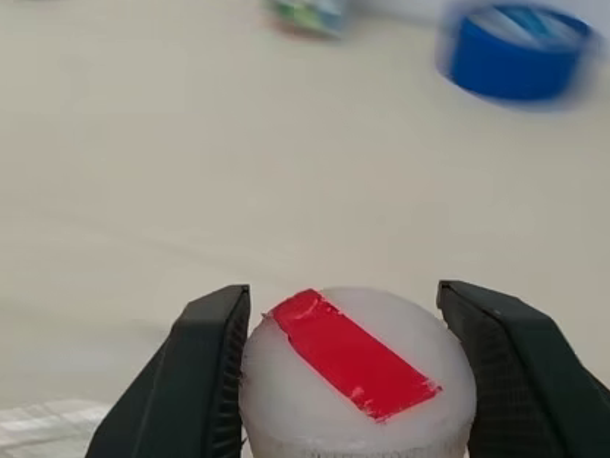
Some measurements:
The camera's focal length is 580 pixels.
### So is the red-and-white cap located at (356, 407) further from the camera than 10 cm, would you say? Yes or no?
no

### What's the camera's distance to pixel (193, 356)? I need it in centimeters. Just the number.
7.2

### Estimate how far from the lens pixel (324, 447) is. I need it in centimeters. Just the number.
7.3

